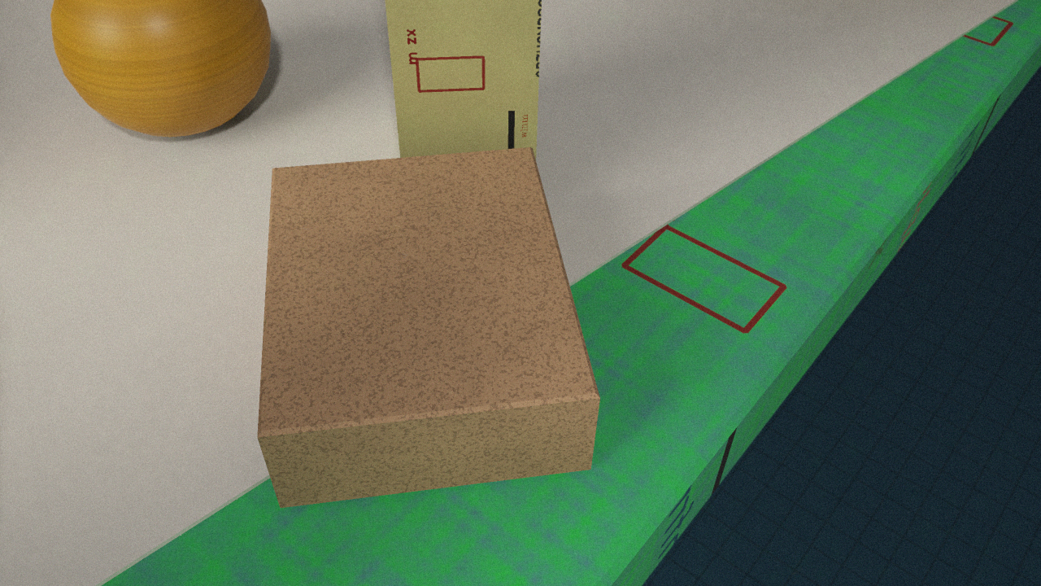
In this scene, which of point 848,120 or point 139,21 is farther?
point 848,120

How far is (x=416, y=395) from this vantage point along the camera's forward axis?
0.584ft

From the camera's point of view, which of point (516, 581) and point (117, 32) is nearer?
point (516, 581)

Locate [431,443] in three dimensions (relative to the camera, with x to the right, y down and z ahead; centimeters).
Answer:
(-1.8, 3.0, 18.1)

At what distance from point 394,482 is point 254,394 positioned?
0.146 feet

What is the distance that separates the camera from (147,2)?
239 mm

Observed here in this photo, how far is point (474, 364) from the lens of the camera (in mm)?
184

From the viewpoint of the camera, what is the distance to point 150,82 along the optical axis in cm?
24.6

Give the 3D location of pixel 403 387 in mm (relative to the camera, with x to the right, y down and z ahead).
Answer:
(-23, 18, 179)

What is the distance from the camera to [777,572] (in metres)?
1.155

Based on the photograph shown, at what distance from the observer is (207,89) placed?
253 mm

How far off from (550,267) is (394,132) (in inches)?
4.00

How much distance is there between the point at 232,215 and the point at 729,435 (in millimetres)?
147

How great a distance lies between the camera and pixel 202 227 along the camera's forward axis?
25.1 cm

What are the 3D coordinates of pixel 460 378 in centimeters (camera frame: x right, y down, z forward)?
(-1.2, 1.7, 18.1)

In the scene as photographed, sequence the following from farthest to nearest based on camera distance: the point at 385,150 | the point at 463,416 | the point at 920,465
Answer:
1. the point at 920,465
2. the point at 385,150
3. the point at 463,416

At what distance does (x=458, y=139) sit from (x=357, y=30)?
10.7 centimetres

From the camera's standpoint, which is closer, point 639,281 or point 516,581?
point 516,581

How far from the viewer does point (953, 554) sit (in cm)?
117.7

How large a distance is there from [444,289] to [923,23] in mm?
236

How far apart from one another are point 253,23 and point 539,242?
11.5 centimetres

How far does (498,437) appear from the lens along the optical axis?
18.3cm

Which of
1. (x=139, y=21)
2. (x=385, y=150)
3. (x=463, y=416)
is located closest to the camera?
(x=463, y=416)
